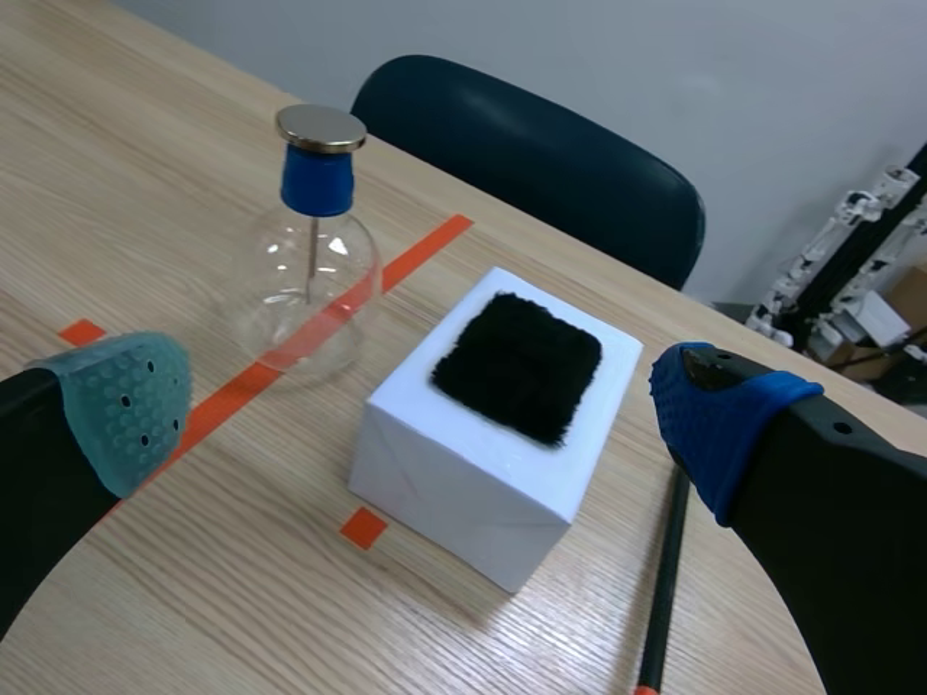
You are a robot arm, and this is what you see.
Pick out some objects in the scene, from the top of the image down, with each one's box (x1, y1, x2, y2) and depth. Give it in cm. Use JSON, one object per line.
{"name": "dark blue chair", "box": [352, 55, 704, 288], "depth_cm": 63.5}
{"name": "clear glass bottle", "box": [223, 104, 381, 381], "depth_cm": 32.2}
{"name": "white box", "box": [349, 268, 642, 592], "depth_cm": 26.3}
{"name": "black fur patch", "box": [432, 294, 601, 446], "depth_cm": 30.6}
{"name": "black rod", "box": [636, 468, 689, 695], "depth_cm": 27.7}

